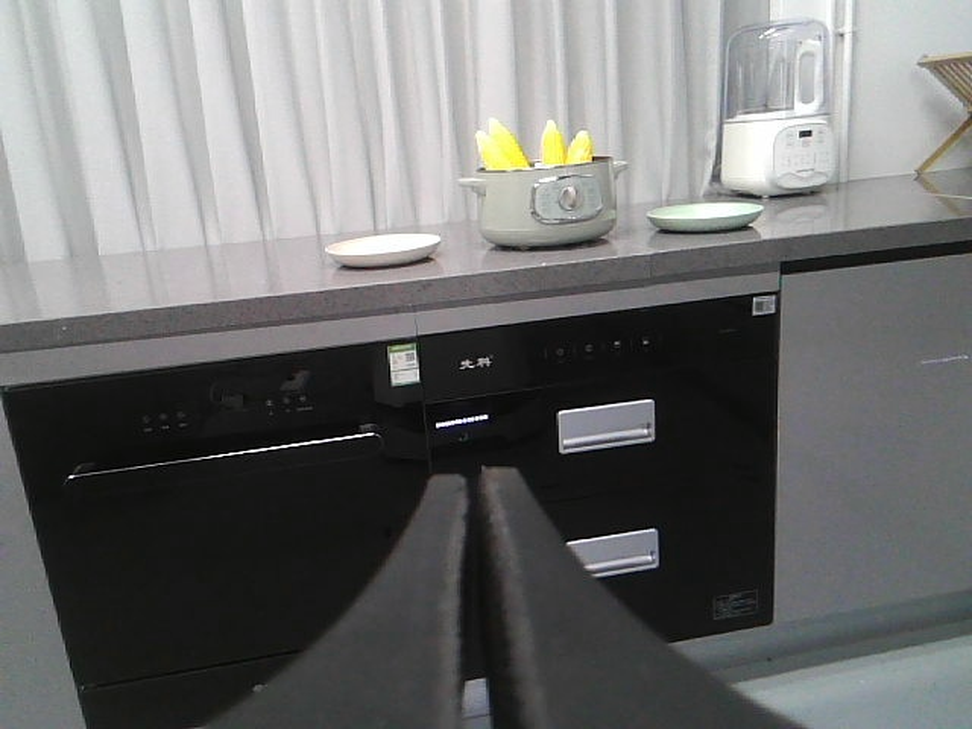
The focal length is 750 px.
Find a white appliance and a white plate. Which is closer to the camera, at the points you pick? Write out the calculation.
White appliance: at (778, 135), depth ~ 156.8 cm
White plate: at (366, 254), depth ~ 118.9 cm
Comparison: 118.9 < 156.8
Closer to the camera: white plate
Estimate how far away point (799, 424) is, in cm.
127.3
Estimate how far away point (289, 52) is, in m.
1.59
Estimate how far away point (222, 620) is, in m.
1.20
